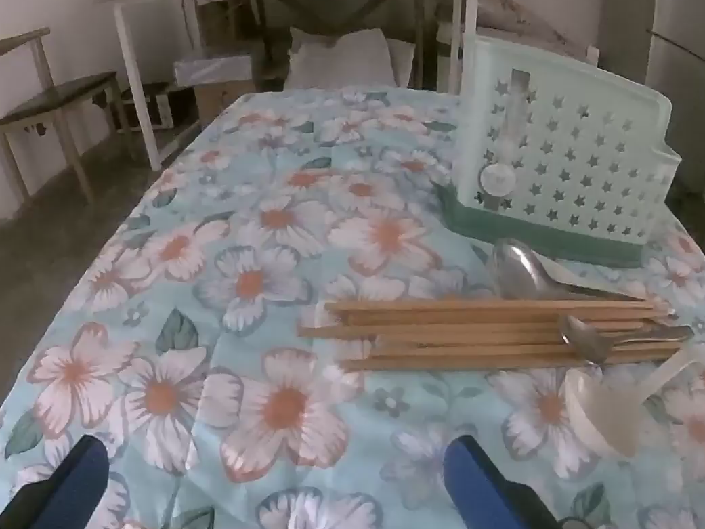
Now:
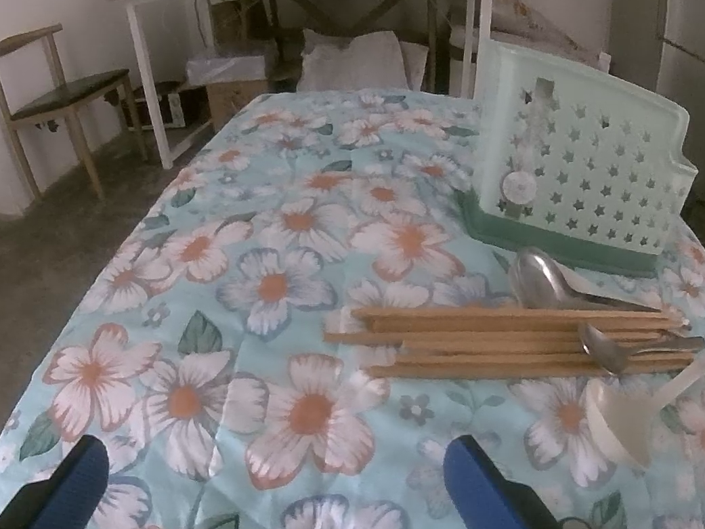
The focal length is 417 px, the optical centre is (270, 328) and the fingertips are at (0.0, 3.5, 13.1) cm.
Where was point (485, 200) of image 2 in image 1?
[464, 193]
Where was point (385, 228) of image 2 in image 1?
[362, 223]
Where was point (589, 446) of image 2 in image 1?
[570, 438]
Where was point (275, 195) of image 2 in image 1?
[254, 193]
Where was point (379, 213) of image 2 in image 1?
[357, 209]
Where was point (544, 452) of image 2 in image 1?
[523, 443]
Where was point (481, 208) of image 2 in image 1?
[459, 202]
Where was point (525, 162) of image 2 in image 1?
[503, 154]
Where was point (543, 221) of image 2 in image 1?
[522, 213]
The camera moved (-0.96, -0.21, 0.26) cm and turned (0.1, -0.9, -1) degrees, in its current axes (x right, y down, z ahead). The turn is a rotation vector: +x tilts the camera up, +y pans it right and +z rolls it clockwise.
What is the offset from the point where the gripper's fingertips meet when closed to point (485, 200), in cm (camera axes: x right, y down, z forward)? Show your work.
In image 1: (464, 193)
Lens distortion: too large to triangulate
Depth ≈ 26.3 cm
Right of the camera ≈ 15.6 cm
Down from the camera ≈ -9.3 cm
From the fingertips = (right, down, depth) - fingertips = (15.6, -9.3, 26.3) - (0.0, 3.5, 13.1) = (15.6, -12.8, 13.2) cm
Between the fingers? no
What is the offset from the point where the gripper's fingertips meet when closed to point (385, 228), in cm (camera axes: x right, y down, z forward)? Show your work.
In image 1: (362, 223)
Lens distortion: too large to triangulate
Depth ≈ 26.8 cm
Right of the camera ≈ 7.7 cm
Down from the camera ≈ -6.7 cm
From the fingertips = (right, down, depth) - fingertips = (7.7, -6.7, 26.8) - (0.0, 3.5, 13.1) = (7.7, -10.2, 13.7) cm
Between the fingers? no
